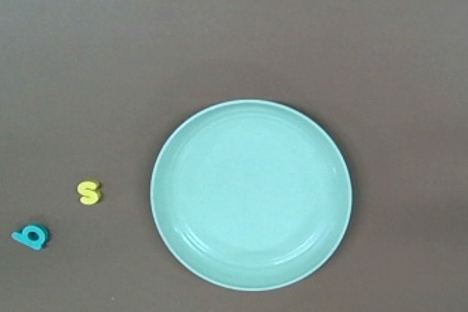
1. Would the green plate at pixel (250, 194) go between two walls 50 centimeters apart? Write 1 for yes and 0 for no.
1
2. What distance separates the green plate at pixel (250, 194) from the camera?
55.5 centimeters
